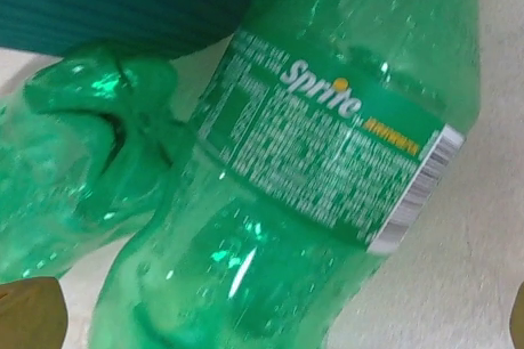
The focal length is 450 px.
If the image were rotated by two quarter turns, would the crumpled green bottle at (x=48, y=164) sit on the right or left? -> right
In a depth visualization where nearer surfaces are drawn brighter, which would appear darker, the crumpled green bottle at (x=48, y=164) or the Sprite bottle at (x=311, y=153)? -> the crumpled green bottle
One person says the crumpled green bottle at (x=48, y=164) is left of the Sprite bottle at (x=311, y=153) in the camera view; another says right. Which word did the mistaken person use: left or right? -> right
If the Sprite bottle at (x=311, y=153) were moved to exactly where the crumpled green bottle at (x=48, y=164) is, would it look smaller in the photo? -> yes
